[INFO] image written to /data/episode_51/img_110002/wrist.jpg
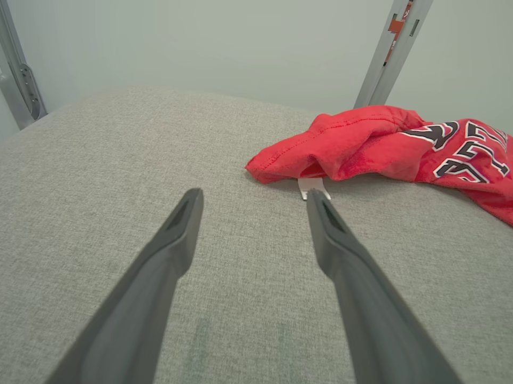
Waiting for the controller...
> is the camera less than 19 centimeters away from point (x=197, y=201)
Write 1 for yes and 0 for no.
1
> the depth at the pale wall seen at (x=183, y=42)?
Approximately 64.5 centimeters
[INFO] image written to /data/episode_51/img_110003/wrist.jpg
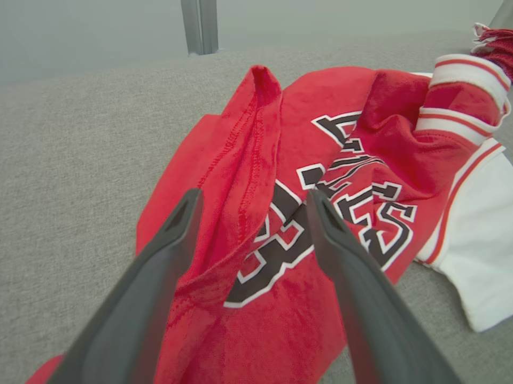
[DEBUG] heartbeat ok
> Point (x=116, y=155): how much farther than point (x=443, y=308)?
Approximately 4.5 centimeters
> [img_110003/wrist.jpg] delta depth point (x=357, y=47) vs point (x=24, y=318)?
Approximately 24.7 centimeters
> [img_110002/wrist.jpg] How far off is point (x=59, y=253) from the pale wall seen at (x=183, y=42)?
Approximately 63.9 centimeters
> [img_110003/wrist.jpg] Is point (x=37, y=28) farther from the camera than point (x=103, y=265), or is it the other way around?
Point (x=37, y=28)
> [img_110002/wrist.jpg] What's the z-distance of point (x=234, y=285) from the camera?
Approximately 17.4 centimeters
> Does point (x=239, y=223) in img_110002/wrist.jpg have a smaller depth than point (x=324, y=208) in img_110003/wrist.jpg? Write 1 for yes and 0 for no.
0
